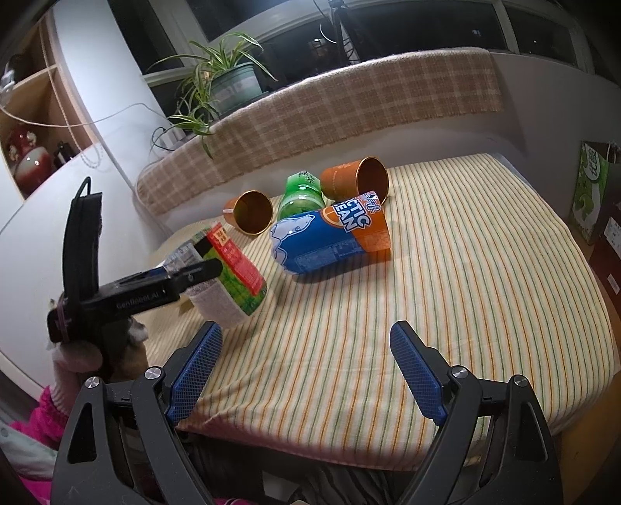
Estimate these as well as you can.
Which is nearer to us in this shot, the spot at 146,109 or the spot at 474,370? Reply in plain English. The spot at 474,370 is nearer.
Could you figure out which of the spot at 176,223 and the spot at 314,405 is farther away? Reply in plain English. The spot at 176,223 is the more distant one.
Farther one, the spot at 318,203 or the spot at 312,222? Reply in plain English. I'd go with the spot at 318,203.
The spot at 474,370 to the spot at 158,228, how far? Reply in plain English. Roughly 822mm.
what is distance of the spot at 158,228 to the camera
Reply in plain English. 664mm, roughly.
